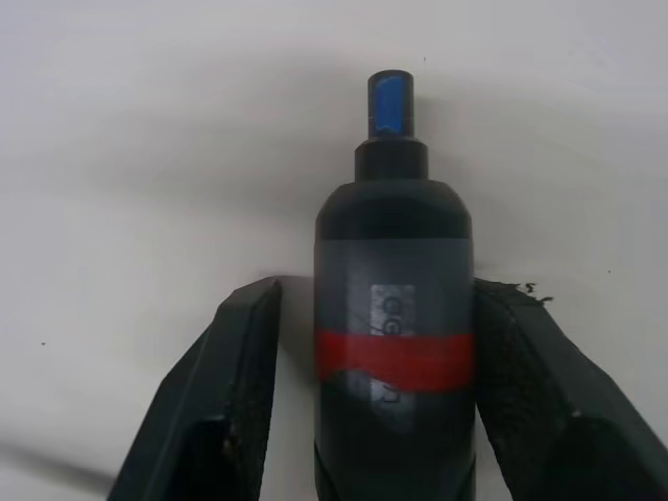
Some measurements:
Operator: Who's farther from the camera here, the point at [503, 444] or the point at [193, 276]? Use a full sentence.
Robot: Between the point at [503, 444] and the point at [193, 276], the greater distance from the camera belongs to the point at [193, 276].
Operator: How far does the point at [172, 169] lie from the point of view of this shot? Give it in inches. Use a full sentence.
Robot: From the look of it, the point at [172, 169] is 4.3 inches from the camera.
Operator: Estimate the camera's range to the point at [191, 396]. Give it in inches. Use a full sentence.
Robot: The distance from the camera to the point at [191, 396] is 2.4 inches.
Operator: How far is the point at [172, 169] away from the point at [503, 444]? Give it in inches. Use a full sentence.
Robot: Measured point to point, the point at [172, 169] and the point at [503, 444] are 3.9 inches apart.
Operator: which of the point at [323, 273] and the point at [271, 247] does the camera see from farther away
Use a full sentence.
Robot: Between the point at [323, 273] and the point at [271, 247], the more distant from the lens is the point at [271, 247].
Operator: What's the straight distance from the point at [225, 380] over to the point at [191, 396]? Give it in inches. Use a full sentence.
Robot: The distance separating the point at [225, 380] and the point at [191, 396] is roughly 0.2 inches.
